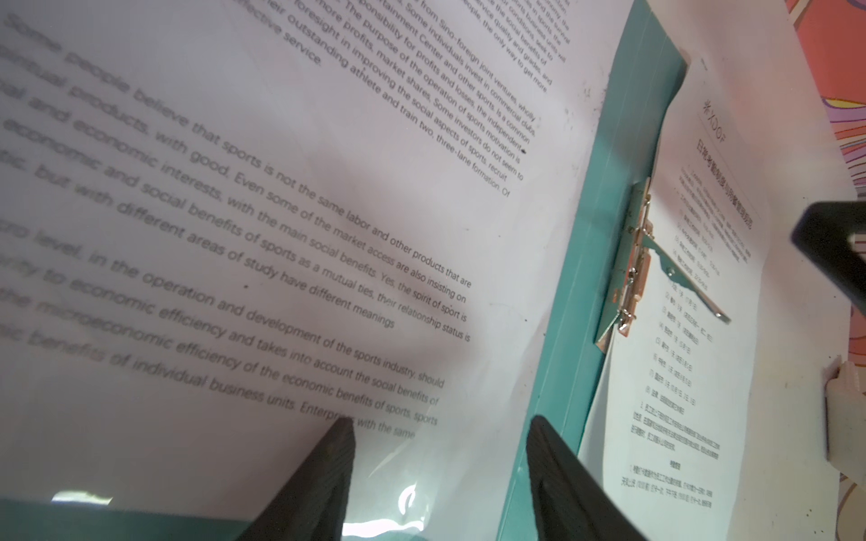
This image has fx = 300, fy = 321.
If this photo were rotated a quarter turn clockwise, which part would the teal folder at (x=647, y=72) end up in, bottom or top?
bottom
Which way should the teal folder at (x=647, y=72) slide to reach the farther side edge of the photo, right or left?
left
